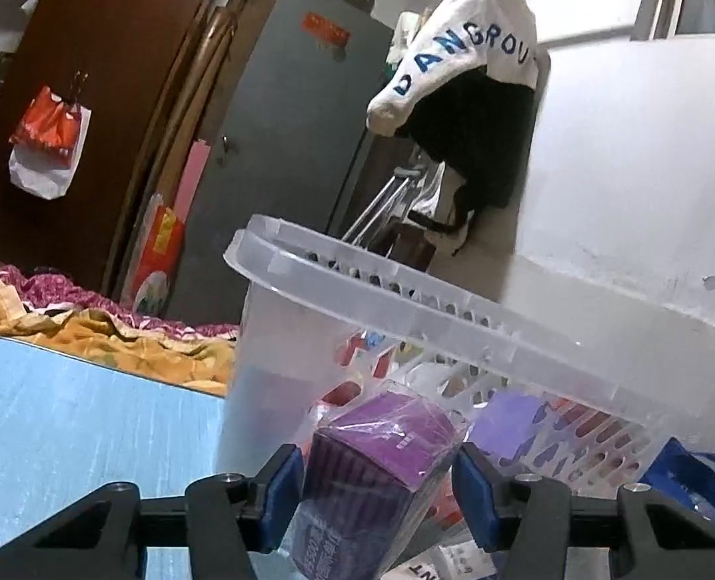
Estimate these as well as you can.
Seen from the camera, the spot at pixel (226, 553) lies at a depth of 7.2 centimeters.
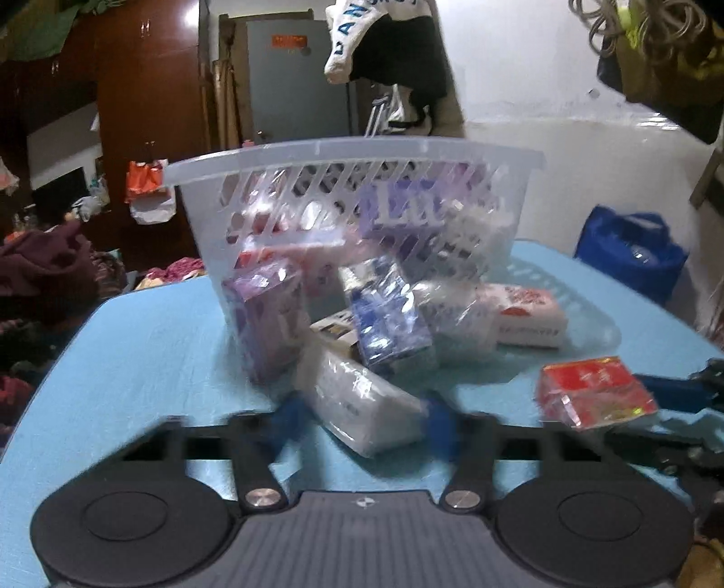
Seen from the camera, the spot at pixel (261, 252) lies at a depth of 21.6 centimeters.
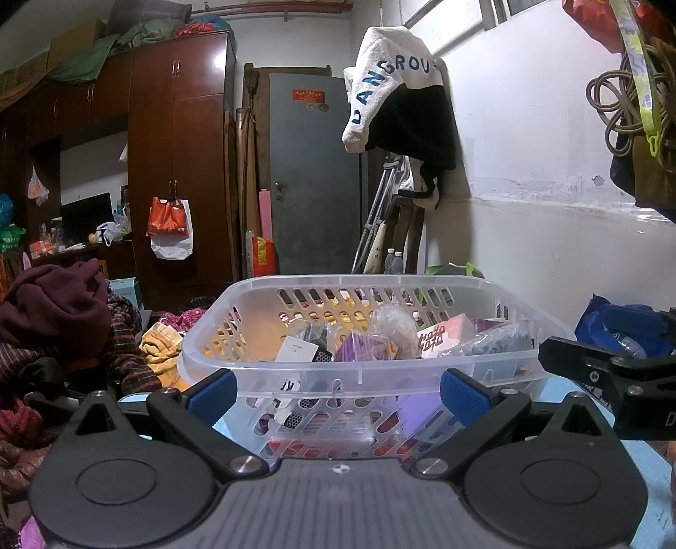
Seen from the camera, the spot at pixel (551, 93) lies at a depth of 58.4 centimeters.
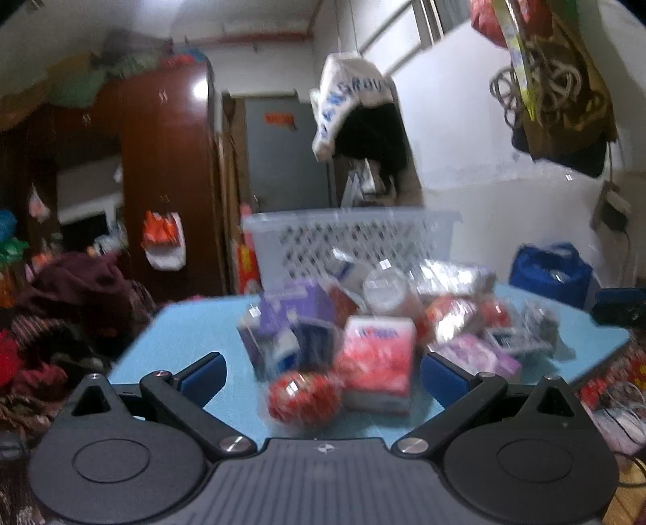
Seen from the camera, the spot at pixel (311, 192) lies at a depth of 272.6 centimeters.
